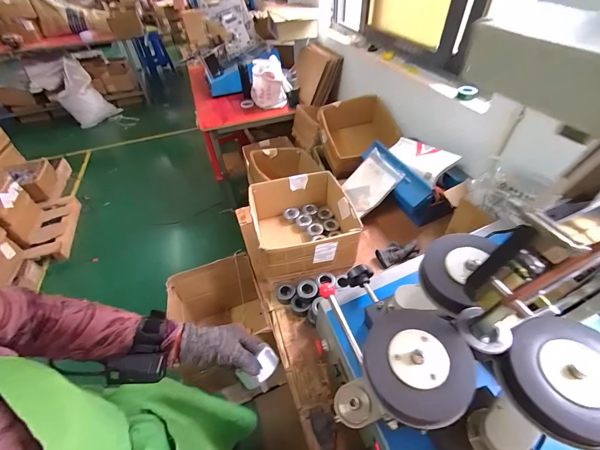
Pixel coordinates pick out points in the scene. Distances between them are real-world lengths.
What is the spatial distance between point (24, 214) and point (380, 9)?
2.457m

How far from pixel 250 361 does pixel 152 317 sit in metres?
0.159

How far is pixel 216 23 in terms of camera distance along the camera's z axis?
1.790 metres

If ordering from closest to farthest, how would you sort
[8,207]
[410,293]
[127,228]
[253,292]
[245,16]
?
1. [410,293]
2. [253,292]
3. [8,207]
4. [245,16]
5. [127,228]

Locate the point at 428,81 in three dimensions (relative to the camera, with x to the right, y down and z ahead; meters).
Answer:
(0.557, -0.619, 1.190)

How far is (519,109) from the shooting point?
2.593 ft

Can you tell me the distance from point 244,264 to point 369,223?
524mm

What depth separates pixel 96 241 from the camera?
2056mm

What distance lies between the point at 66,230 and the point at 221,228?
3.407ft

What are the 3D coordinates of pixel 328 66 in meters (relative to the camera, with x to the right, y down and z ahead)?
(0.171, -0.958, 1.672)

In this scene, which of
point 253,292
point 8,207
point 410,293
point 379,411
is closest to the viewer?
point 379,411

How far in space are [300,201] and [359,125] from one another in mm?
663

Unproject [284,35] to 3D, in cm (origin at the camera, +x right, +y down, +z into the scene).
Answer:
(-9.8, -118.6, 173.7)

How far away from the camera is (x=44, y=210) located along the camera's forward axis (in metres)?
1.918

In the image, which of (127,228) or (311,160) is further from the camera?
(127,228)

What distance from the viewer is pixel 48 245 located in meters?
1.775

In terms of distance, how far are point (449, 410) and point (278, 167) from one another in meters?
1.320

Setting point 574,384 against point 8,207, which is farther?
point 8,207

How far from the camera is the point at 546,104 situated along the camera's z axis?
0.146m

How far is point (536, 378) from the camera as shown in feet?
1.065

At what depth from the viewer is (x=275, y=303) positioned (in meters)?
0.874

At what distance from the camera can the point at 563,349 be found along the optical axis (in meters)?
0.333

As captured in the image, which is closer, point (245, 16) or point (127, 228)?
point (245, 16)
